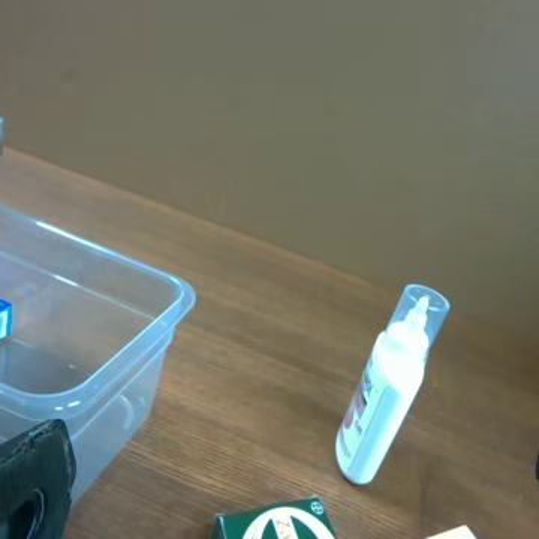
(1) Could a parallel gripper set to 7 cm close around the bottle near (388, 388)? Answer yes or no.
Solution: yes
